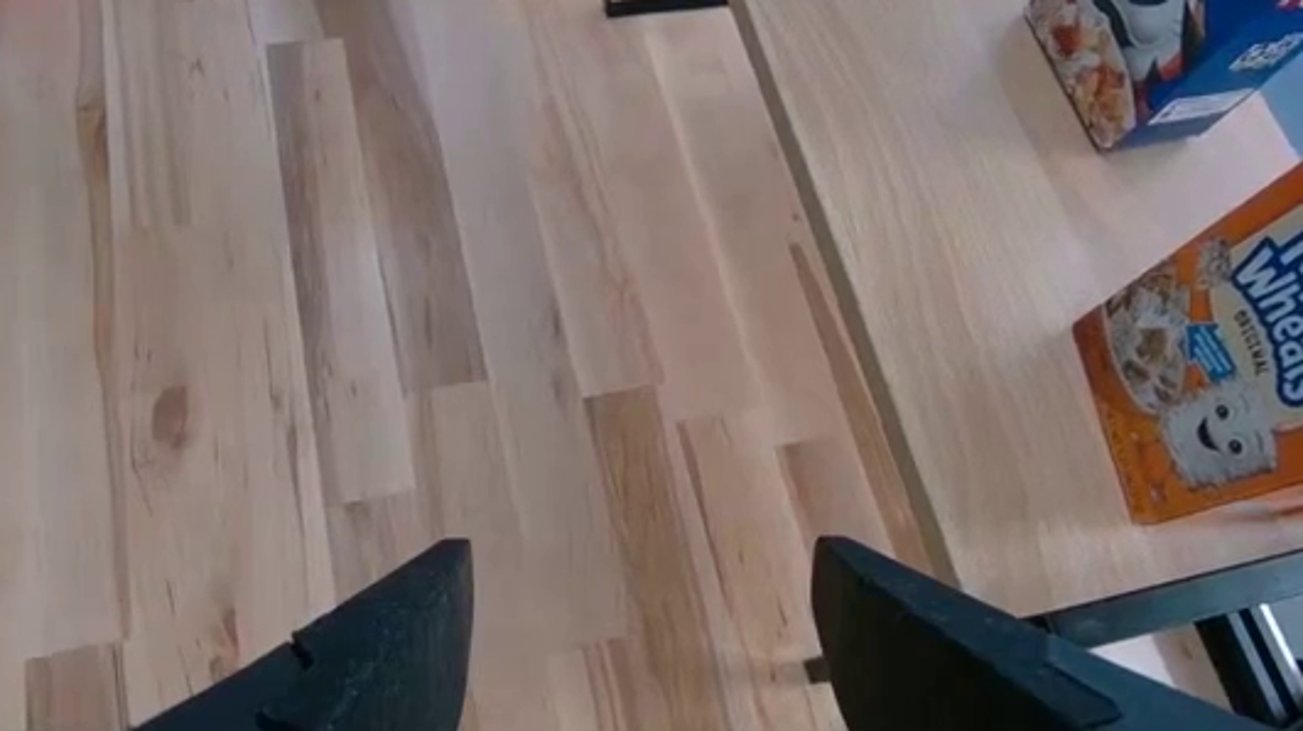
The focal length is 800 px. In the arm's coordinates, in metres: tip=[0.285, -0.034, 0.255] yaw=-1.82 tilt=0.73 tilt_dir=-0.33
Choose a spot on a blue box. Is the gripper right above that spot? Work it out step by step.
Blue box: at (1164, 55)
Spot straight below the gripper: (558, 690)
Error right in the picture ≈ 0.191 m
Error up in the picture ≈ 0.190 m
Picture right, in the arm's axes = (cos(yaw), sin(yaw)) = (cos(-1.82), sin(-1.82)) = (-0.247, -0.969)
Picture up, in the arm's axes = (-sin(yaw), cos(yaw)) = (0.969, -0.247)
Move = error right · picture right + error up · picture up = 0.191 · (-0.247, -0.969) + 0.190 · (0.969, -0.247) = (0.137, -0.232) m
New position = tip + move = (0.285, -0.034) + (0.137, -0.232) = (0.422, -0.266) m
Distance to move = √(0.137² + (-0.232)²) = 0.269 m
Lined up (within 0.02 m)? 0.269 ≥ 0.02, so no
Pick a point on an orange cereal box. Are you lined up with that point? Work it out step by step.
Orange cereal box: at (1213, 344)
Spot straight below the gripper: (558, 690)
Error right in the picture ≈ 0.169 m
Error up in the picture ≈ 0.078 m
Picture right, in the arm's axes = (cos(yaw), sin(yaw)) = (cos(-1.82), sin(-1.82)) = (-0.247, -0.969)
Picture up, in the arm's axes = (-sin(yaw), cos(yaw)) = (0.969, -0.247)
Move = error right · picture right + error up · picture up = 0.169 · (-0.247, -0.969) + 0.078 · (0.969, -0.247) = (0.034, -0.183) m
New position = tip + move = (0.285, -0.034) + (0.034, -0.183) = (0.319, -0.217) m
Distance to move = √(0.034² + (-0.183)²) = 0.186 m
Lined up (within 0.02 m)? 0.186 ≥ 0.02, so no
